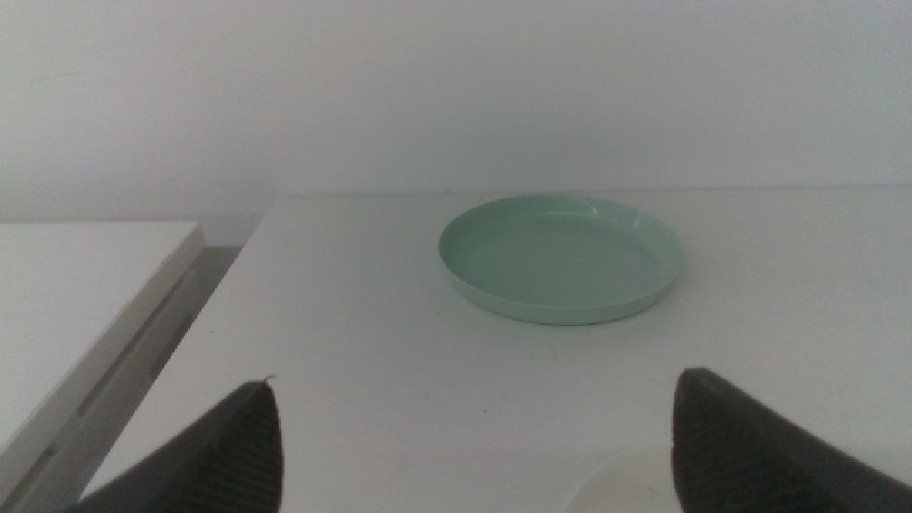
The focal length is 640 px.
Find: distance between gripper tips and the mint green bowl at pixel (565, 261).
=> Approximately 40.1 centimetres
